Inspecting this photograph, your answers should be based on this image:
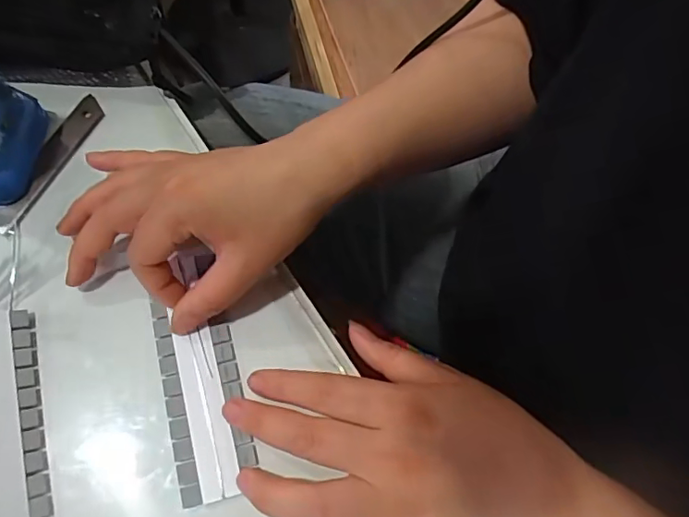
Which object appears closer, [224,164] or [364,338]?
[224,164]

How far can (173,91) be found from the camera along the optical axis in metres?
0.350

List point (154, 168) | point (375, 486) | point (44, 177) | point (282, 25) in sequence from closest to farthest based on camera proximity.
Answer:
point (375, 486) < point (154, 168) < point (44, 177) < point (282, 25)

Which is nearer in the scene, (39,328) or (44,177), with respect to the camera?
(39,328)

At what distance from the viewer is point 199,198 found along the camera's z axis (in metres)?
0.249

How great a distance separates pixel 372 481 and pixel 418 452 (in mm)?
24

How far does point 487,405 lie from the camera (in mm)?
270

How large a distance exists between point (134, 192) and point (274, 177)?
0.252 feet

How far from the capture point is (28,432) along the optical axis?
0.862ft

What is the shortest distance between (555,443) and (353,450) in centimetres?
9.3

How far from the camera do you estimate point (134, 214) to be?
10.60 inches

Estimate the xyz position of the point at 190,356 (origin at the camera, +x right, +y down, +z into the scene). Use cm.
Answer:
(-8.3, 5.3, 28.8)

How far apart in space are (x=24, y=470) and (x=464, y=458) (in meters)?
0.208

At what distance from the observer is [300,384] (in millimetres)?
275

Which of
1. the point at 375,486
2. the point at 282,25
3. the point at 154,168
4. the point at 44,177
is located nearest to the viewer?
the point at 375,486

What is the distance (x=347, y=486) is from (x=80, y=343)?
15.8cm

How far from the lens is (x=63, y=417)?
0.272 m

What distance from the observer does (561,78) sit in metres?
0.281

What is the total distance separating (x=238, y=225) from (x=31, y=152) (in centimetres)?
15.9

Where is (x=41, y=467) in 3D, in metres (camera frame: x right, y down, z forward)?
(-0.151, 0.104, 0.261)

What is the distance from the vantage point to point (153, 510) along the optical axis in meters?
0.262

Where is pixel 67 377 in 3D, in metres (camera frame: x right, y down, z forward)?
(-0.147, 0.063, 0.279)

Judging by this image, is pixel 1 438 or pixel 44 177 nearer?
pixel 1 438
